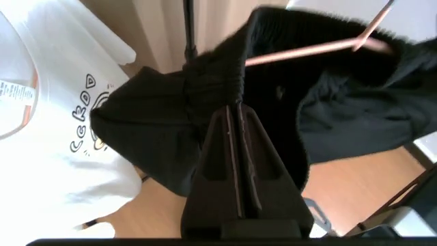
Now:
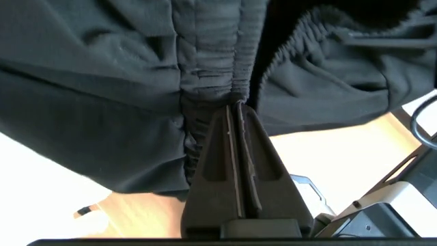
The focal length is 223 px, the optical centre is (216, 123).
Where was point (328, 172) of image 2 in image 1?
[333, 195]
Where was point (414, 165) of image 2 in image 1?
[416, 191]
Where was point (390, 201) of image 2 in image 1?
[393, 225]
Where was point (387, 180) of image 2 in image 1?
[390, 205]
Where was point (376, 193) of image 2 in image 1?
[380, 216]
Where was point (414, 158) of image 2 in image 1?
[416, 184]
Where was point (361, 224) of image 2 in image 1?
hidden
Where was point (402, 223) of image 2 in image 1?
out of view
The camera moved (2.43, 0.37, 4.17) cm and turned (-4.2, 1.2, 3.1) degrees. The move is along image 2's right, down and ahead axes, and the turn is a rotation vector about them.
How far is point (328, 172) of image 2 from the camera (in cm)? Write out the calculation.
Match in image 1: (333, 195)
Lens distortion: small
Corrected for the turn = (333, 195) rotated by (4.2, -1.2, -3.1) degrees = (328, 171)
Parallax in y = 171 - 172 = -1 px, too small to triangulate
Estimated depth ≈ 132.1 cm
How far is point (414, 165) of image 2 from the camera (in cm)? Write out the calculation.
Match in image 1: (416, 191)
Lens distortion: small
Corrected for the turn = (416, 191) rotated by (4.2, -1.2, -3.1) degrees = (407, 162)
Parallax in x = 407 - 414 = -7 px, too small to triangulate
Estimated depth ≈ 36.9 cm
